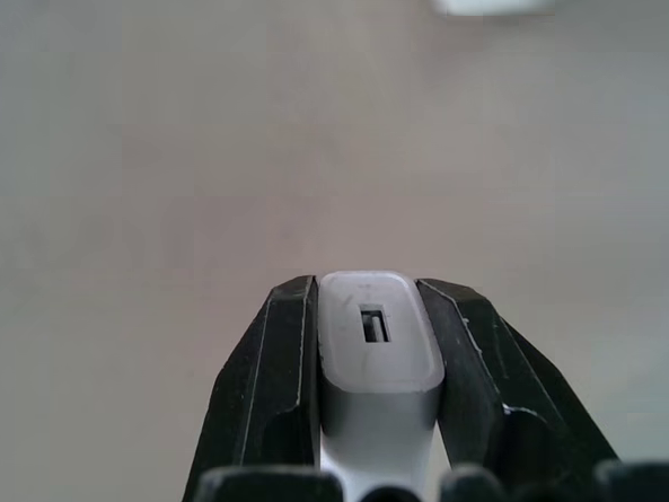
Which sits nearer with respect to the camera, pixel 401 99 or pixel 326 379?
pixel 326 379

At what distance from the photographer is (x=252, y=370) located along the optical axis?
6.6 cm

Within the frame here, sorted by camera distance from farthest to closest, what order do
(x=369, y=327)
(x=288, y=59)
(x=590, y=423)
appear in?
1. (x=288, y=59)
2. (x=369, y=327)
3. (x=590, y=423)

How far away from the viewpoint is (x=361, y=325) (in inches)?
3.41

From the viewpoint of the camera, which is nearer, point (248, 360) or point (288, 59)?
point (248, 360)

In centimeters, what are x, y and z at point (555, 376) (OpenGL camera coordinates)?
(3.3, -1.9, -6.7)

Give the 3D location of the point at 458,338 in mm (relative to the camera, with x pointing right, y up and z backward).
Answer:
(21, -15, -75)

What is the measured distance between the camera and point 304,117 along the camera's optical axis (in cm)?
12.5

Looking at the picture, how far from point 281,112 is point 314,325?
67 mm

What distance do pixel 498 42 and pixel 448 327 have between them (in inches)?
3.54

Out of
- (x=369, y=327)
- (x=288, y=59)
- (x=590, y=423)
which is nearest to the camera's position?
(x=590, y=423)

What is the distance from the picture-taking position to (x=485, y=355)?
0.068 metres

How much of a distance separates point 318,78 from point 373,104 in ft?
0.060

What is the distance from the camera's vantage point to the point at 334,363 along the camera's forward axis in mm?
78

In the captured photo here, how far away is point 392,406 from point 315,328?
1.9cm

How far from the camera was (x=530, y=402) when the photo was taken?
6.2cm

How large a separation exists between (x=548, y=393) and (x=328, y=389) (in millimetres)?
34

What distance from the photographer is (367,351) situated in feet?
0.264

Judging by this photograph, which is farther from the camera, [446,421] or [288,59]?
[288,59]

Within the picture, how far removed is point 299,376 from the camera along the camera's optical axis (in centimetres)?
6.5

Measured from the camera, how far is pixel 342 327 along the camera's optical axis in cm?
8.6

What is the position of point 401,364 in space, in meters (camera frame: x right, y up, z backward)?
(0.012, -0.020, -0.078)
